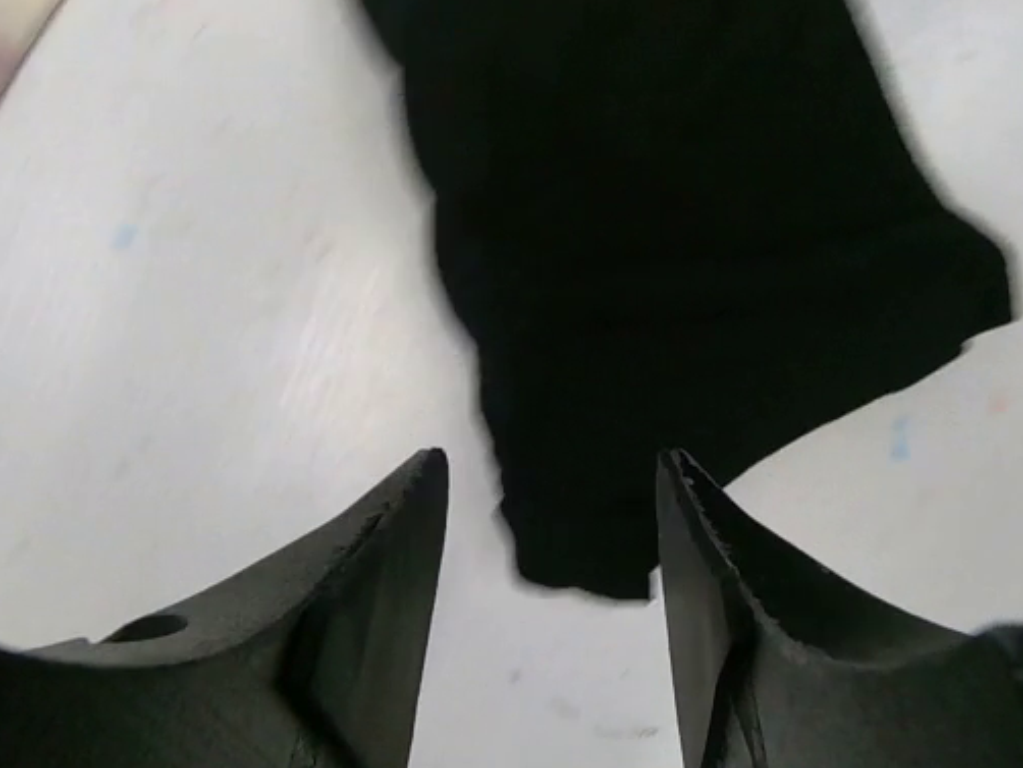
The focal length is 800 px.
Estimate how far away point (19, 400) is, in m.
0.26
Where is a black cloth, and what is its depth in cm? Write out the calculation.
Location: (700, 255)
Endpoints: (449, 294), (914, 164)
Size in the image = sqrt((914 - 449)^2 + (294 - 164)^2) = 483 px
True size: about 15.6 cm
Distance = focal length * true size / size in the image = 800 * 15.6 / 483 = 25.8 cm
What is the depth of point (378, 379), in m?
0.27
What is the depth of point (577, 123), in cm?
23.8
